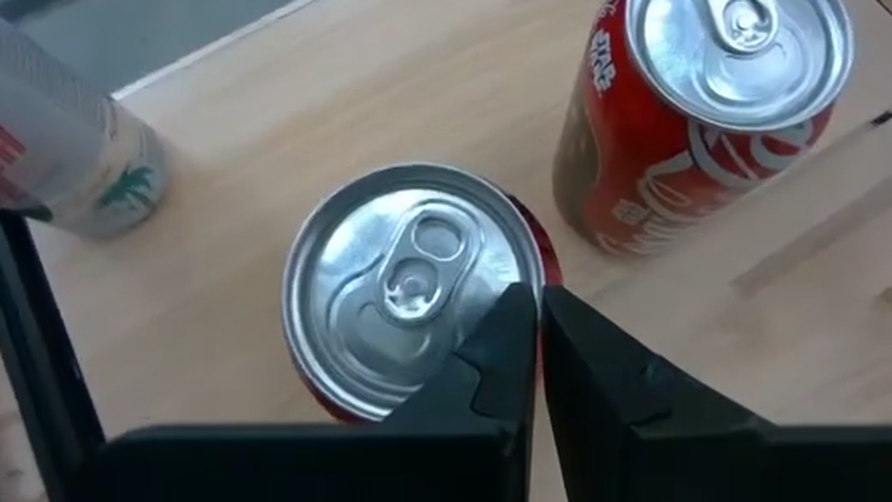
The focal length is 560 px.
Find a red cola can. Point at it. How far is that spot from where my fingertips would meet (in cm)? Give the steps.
Where the fingertips would meet: pixel (538, 308), depth ≈ 11.0 cm
Red cola can: pixel (713, 76), depth ≈ 12.5 cm
Ahead = object depth - fingertip depth = 12.5 - 11.0 = 1.5 cm
Right of the fingertips ≈ 4.1 cm
Down from the fingertips ≈ -4.9 cm
Total distance = sqrt(ahead^2 + right^2 + down^2) = sqrt(1.5^2 + 4.1^2 + (-4.9)^2) = 6.6 cm
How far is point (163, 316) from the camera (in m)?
0.24
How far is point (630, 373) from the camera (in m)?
0.07
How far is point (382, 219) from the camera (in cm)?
11.9
